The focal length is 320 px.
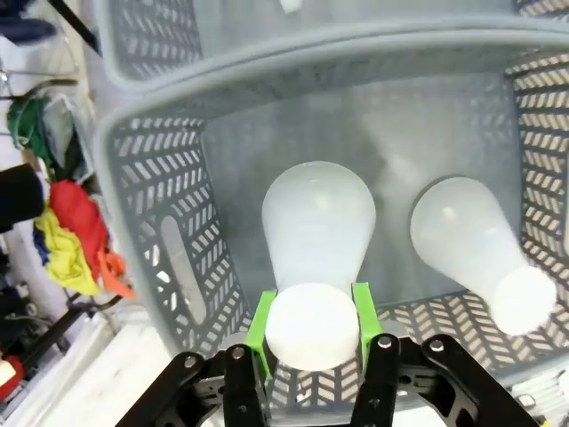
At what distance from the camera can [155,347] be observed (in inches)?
51.34

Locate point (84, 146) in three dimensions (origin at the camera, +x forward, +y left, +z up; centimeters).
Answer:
(108.7, 80.5, 28.7)

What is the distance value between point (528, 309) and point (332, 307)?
114 mm

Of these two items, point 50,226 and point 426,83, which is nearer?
point 426,83

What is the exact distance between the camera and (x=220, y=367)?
0.101 meters

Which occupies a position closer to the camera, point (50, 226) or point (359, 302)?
point (359, 302)

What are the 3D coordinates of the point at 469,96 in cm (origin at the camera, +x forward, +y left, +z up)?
(22.7, -15.3, 10.2)

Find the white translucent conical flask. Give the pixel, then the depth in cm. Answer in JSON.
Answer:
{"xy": [318, 231], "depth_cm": 17.2}

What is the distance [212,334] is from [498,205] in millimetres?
252

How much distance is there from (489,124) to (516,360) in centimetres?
19.3

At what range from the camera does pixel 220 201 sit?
0.286 m

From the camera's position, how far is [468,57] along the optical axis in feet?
0.501

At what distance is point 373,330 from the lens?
0.363 feet

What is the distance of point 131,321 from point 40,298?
0.748m

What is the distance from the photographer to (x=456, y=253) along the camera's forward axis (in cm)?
20.0

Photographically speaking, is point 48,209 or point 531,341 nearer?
point 531,341

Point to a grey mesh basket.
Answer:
[159, 231]

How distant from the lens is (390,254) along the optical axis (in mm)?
282

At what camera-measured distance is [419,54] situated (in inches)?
5.60
